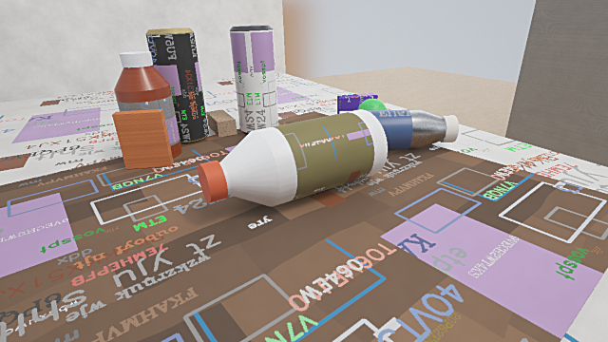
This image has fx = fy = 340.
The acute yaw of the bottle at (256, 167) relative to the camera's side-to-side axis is 31 deg.
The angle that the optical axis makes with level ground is 24 deg.
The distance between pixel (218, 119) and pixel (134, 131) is 0.125 m.
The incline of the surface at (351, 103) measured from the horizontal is 89 deg.
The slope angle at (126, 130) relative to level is 90 deg.
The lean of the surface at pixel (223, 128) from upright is 1 deg.
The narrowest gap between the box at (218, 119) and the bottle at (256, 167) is 0.158 m.
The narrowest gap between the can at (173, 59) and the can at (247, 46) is 0.041 m.
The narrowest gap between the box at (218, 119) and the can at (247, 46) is 0.006 m.
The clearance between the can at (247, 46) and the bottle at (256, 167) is 0.130 m.
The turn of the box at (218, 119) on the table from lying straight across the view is 63 deg.
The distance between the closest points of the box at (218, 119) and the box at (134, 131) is 0.089 m.
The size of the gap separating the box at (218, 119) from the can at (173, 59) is 0.009 m.
